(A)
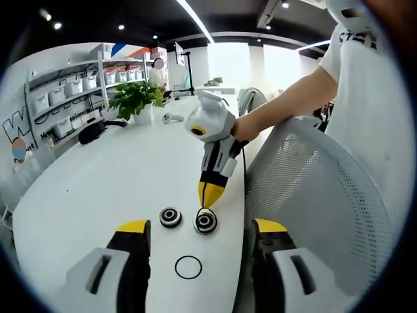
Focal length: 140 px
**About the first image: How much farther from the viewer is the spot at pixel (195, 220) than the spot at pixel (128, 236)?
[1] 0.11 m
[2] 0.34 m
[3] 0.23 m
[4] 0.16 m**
[4]

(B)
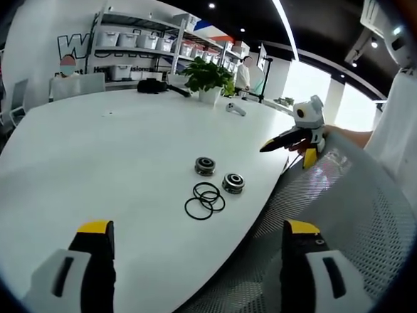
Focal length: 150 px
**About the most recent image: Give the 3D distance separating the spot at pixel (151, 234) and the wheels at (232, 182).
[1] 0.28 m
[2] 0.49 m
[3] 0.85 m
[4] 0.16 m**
[4]

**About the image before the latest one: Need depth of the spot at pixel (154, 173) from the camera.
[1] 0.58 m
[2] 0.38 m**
[2]

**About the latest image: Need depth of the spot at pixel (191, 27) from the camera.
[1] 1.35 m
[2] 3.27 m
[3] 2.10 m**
[3]

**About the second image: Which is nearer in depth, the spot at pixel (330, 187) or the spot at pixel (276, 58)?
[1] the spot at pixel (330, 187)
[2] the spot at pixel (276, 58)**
[1]

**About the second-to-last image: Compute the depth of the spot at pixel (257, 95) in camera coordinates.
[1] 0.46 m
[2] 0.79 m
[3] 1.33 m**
[2]

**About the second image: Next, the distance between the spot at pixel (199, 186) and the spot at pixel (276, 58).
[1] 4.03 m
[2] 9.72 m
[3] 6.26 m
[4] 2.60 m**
[3]

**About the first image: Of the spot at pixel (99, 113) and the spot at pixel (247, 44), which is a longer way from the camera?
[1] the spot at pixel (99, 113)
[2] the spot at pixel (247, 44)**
[2]

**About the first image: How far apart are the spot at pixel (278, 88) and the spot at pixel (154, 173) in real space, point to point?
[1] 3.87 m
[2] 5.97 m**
[2]

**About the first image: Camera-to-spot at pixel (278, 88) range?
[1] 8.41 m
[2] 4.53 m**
[2]

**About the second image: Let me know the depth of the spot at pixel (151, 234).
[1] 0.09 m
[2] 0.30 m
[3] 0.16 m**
[3]

